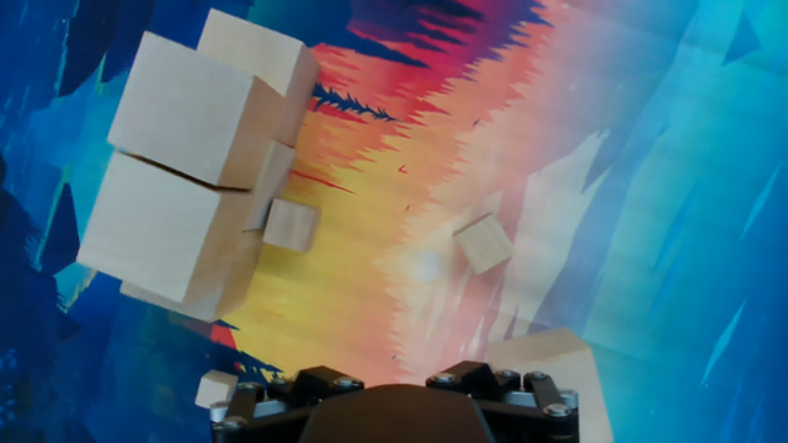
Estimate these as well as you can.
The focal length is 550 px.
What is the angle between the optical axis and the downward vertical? 3 degrees
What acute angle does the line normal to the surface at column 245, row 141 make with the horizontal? 1 degree
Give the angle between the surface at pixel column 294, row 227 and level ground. 4 degrees
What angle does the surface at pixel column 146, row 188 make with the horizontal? 1 degree
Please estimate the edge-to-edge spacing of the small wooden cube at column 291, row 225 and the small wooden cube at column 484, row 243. 9.3 cm
